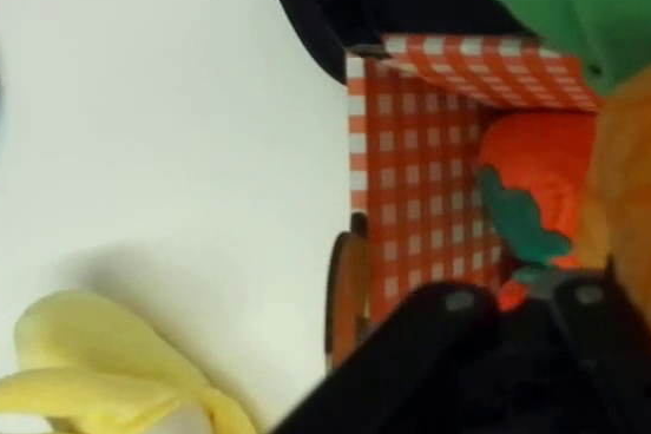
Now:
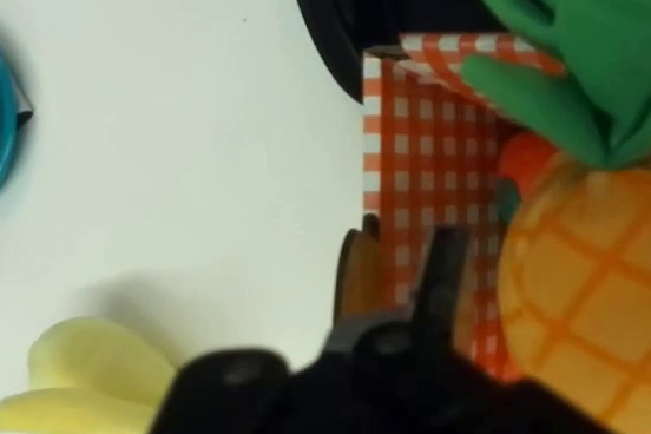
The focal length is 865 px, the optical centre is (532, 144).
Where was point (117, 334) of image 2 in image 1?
[104, 307]
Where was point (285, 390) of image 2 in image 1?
on the gripper
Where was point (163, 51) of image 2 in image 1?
[131, 21]
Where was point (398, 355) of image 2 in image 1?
on the gripper
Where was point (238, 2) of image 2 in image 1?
out of view
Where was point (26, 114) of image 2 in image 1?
out of view
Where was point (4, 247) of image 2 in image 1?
out of view
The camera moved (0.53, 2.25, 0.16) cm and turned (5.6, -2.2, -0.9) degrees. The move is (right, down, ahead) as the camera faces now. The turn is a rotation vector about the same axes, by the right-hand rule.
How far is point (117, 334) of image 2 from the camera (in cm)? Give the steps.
Same point in image 1: (104, 307)
Lens distortion: small
With the camera's turn undone = (104, 307) rotated by (-5.6, 2.2, 0.9) degrees = (132, 386)
Shift in y = 386 − 334 = 52 px
Pixels from centre = 386 − 144 = 242 px
Depth = (focal length × move down − pixels from centre × move ahead) / shift = (865 × 2.25 − 242 × 0.16) / 52 = (1946.25 − 38.72) / 52 = 1907.53 / 52 = 36.7 cm
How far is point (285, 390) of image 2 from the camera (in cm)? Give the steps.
Same point in image 1: it moves with the camera, so can't triangulate
Depth ≈ 10.8 cm
